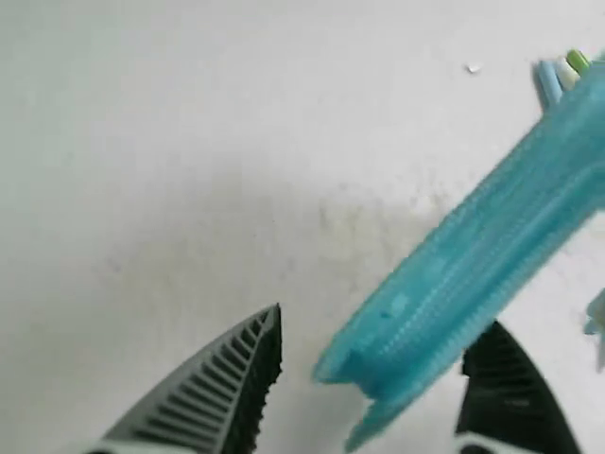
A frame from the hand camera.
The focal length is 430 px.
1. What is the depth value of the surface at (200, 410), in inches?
around 3.4 in
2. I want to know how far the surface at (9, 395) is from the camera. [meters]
around 0.249 m
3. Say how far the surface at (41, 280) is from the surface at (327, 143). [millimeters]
around 209 mm
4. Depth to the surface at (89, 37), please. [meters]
around 0.357 m
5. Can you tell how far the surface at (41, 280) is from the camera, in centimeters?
around 27.4 cm
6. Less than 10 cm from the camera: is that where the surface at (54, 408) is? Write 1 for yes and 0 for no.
0
